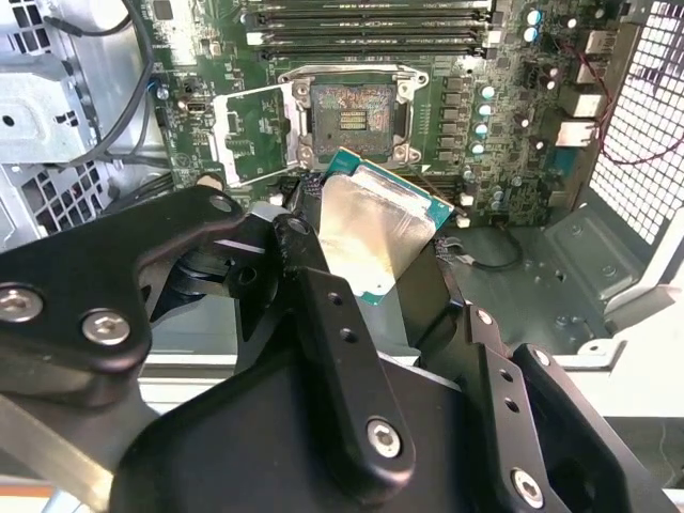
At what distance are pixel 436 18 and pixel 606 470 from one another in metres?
0.265

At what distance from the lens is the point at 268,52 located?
0.274 meters

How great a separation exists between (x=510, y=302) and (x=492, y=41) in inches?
6.55

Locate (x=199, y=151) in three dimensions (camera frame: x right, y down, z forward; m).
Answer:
(-0.107, -0.079, 0.322)

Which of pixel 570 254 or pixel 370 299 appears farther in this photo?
pixel 570 254

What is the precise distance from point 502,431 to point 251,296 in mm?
65

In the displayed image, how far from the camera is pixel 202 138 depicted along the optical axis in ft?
1.037

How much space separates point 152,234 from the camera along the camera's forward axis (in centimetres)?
8.3

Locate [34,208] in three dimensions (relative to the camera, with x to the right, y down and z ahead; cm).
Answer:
(-19.7, -3.0, 27.1)

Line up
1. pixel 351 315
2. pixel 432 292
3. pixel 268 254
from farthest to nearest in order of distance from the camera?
pixel 432 292 → pixel 268 254 → pixel 351 315

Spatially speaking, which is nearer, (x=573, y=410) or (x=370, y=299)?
(x=573, y=410)

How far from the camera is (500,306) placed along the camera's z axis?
282 mm

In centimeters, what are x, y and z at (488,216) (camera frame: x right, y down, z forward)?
(12.3, -3.1, 34.9)

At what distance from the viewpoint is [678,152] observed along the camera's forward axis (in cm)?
21.1

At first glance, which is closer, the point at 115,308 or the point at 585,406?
the point at 115,308

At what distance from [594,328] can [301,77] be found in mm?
239

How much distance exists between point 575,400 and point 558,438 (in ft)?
0.033

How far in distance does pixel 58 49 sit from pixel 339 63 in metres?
0.194

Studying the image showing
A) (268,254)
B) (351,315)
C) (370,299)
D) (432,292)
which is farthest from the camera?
(370,299)

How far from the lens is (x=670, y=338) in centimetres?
22.5

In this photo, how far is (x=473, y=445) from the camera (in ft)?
0.247

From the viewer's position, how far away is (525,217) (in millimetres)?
349

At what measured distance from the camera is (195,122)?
1.015 ft
